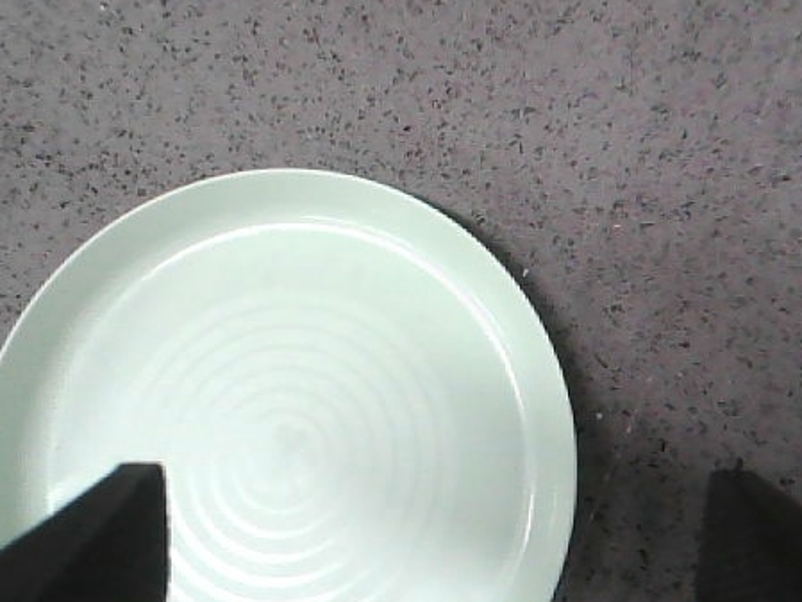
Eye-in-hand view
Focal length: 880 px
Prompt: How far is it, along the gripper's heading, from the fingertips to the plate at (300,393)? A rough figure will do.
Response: 16 cm

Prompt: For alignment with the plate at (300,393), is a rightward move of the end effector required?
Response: no

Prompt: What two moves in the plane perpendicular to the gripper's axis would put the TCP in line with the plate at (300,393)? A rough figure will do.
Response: 4 cm to the left / 6 cm down

